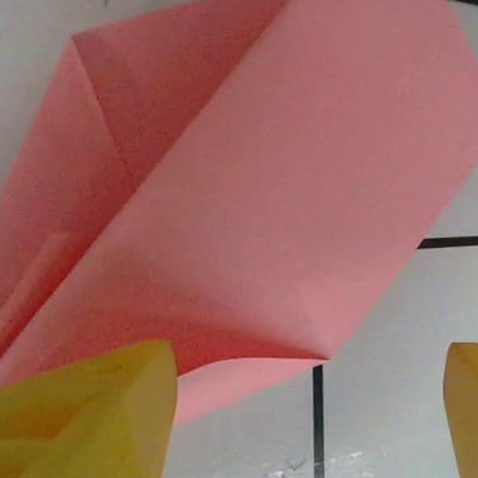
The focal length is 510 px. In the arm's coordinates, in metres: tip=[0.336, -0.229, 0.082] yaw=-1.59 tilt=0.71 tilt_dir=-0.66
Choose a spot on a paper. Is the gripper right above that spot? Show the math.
Paper: at (132, 242)
Where the gripper would land: (213, 316)
Gap right in the image ~ -0.024 m
Gap up in the image ~ 0.022 m
Image right, in the arm's axes = (cos(yaw), sin(yaw)) = (cos(-1.59), sin(-1.59)) = (-0.019, -1.000)
Image up, in the arm's axes = (-sin(yaw), cos(yaw)) = (1.000, -0.019)
Move = gap right * image right + gap up * image up = -0.024 * (-0.019, -1.000) + 0.022 * (1.000, -0.019) = (0.022, 0.024) m
Target = tip + move = (0.336, -0.229) + (0.022, 0.024) = (0.358, -0.205) m
Length of the move = sqrt(0.022**2 + 0.024**2) = 0.033 m
Lined up (within 0.02 m)? 0.033 >= 0.02, so no
